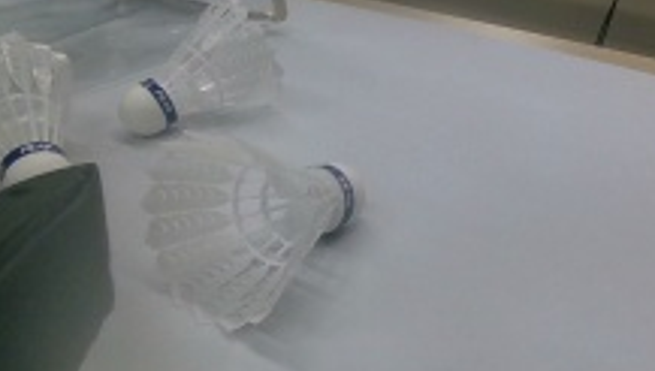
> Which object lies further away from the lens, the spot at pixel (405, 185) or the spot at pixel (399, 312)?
The spot at pixel (405, 185).
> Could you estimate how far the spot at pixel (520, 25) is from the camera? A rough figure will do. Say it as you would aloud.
One hundred forty-nine centimetres.
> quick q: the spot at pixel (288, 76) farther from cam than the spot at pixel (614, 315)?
Yes.
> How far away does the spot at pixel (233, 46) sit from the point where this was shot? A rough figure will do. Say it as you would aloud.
Thirty-three centimetres.
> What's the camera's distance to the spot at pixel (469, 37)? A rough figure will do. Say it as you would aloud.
Forty-eight centimetres.
